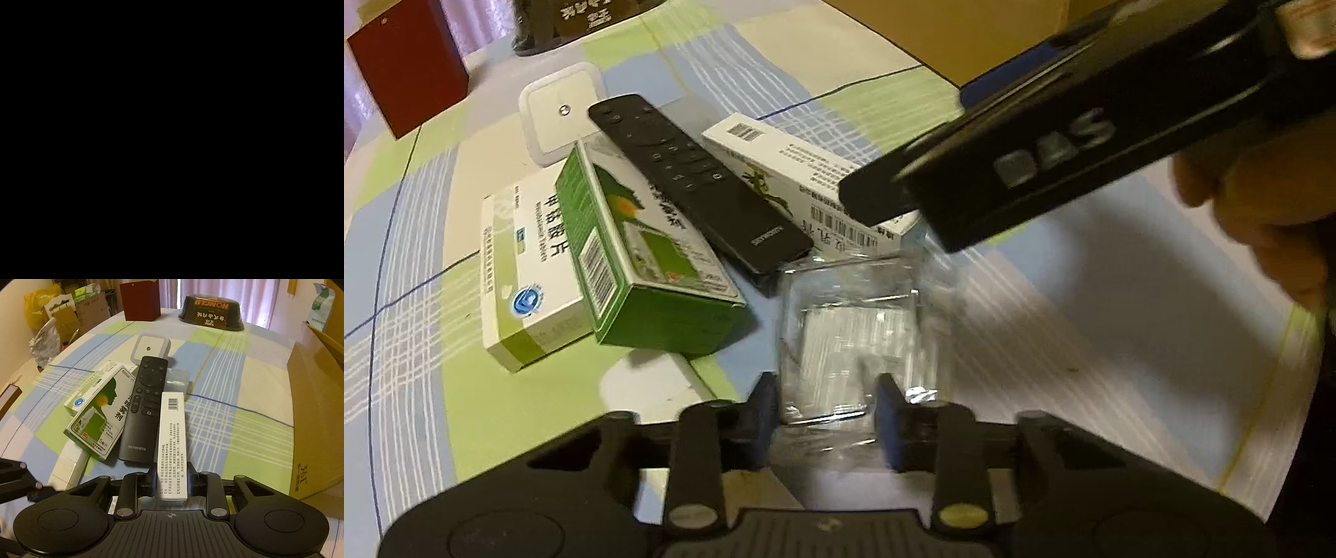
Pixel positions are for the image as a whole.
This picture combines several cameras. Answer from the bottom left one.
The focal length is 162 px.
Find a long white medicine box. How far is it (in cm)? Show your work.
Pixel: (173, 440)
Edges: (158, 446), (186, 446)
Span in pixels = 186 − 158 = 28 px
Physical span ≈ 2.3 cm
Distance from the camera = focal length × physical span ÷ span in pixels = 162 × 2.3 ÷ 28 = 13.3 cm
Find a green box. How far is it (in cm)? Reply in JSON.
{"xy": [99, 416], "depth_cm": 16.5}
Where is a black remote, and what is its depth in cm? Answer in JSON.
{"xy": [146, 410], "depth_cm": 18.7}
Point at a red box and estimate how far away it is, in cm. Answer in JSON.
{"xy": [140, 300], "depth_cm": 37.1}
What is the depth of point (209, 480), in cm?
8.7
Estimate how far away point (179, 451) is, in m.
0.132
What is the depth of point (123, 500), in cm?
6.5
